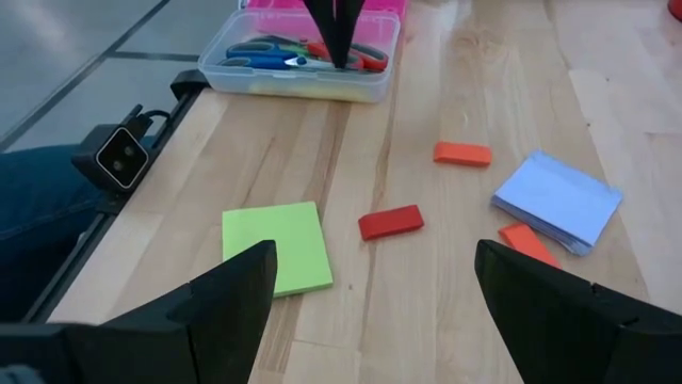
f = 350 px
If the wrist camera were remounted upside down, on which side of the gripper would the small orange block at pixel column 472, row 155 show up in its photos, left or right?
left
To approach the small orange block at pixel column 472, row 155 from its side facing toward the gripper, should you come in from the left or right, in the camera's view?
left
